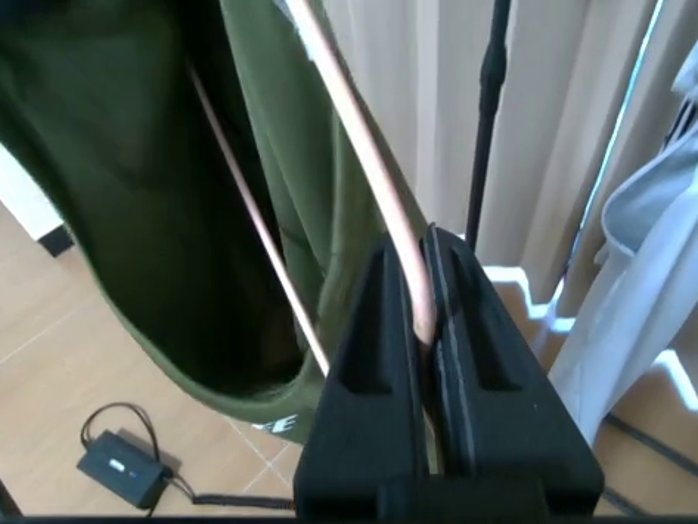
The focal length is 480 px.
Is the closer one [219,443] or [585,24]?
[585,24]

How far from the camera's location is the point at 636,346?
473mm

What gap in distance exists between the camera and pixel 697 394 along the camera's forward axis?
106.6 cm

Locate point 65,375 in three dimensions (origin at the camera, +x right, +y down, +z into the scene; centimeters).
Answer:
(-76.1, 30.7, 134.1)

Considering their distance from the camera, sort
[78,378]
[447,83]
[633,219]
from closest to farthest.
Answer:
[633,219] < [447,83] < [78,378]

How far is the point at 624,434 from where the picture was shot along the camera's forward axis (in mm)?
1021

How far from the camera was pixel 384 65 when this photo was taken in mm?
1047

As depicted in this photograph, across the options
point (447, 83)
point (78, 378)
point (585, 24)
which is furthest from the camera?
point (78, 378)

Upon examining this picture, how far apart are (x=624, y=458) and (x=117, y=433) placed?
1.187m

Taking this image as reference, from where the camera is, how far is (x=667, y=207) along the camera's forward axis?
0.412m

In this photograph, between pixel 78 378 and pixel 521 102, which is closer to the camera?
pixel 521 102

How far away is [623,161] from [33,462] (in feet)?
4.807

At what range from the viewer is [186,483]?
1119 mm

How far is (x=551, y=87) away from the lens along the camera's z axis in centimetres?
79.0

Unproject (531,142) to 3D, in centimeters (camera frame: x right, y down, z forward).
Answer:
(35.1, -22.8, 89.8)

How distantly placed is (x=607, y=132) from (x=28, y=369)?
1531mm

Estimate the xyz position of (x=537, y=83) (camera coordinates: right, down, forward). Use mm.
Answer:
(322, -303, 796)

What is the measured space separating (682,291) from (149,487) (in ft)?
3.586

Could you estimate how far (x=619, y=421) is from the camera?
1.039 m

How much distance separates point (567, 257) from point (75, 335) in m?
1.346

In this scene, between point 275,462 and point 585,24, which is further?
point 275,462

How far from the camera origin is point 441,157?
1140 millimetres

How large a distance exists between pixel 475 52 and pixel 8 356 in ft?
4.786
